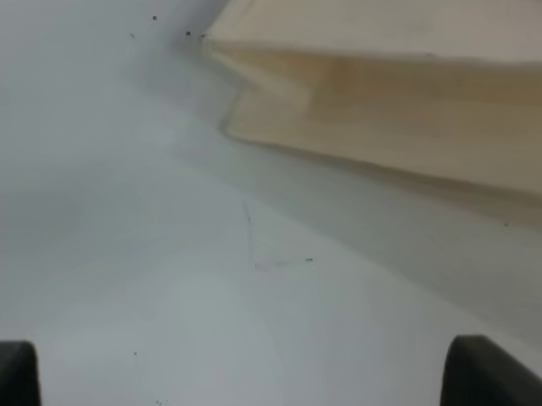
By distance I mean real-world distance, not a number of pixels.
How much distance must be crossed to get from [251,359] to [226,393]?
0.020 m

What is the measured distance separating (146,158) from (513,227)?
0.191 metres

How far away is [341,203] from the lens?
1.380 ft

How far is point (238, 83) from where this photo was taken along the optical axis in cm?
45.9

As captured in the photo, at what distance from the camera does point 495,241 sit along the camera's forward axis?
41.5 cm

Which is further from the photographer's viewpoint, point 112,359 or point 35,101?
point 35,101

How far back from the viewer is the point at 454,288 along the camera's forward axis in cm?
40.0

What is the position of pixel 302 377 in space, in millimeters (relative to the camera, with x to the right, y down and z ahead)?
(14, 79, 371)

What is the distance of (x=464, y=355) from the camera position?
0.114m

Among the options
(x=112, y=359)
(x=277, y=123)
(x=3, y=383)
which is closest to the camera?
(x=3, y=383)

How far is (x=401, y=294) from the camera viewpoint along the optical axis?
1.301ft

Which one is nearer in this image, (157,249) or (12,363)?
(12,363)

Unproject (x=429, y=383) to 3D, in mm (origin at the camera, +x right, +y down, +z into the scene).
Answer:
(71, 81, 373)

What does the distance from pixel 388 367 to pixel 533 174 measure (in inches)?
4.92

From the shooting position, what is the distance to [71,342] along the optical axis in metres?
0.372

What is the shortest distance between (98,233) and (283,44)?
0.132 meters

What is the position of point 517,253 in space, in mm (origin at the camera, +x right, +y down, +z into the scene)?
(121, 25, 412)

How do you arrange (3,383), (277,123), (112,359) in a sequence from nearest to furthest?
1. (3,383)
2. (112,359)
3. (277,123)

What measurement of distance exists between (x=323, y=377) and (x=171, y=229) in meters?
0.105

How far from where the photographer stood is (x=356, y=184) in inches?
16.80

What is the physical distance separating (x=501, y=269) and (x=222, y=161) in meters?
0.150

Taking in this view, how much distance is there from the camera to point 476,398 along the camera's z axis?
4.33 inches
